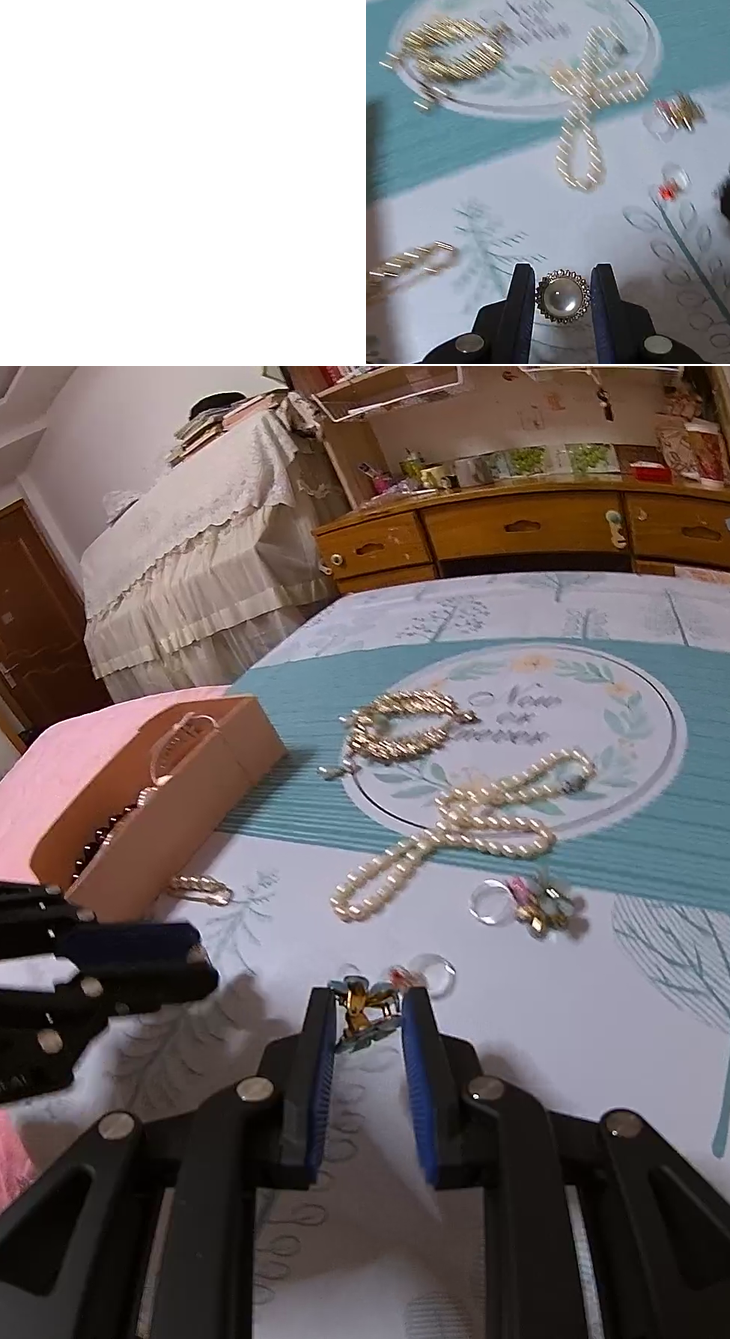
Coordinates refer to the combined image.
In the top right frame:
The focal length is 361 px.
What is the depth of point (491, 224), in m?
0.166
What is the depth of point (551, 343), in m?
0.139
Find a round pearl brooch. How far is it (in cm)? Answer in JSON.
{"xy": [562, 299], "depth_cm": 12.2}
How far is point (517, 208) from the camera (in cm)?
17.1
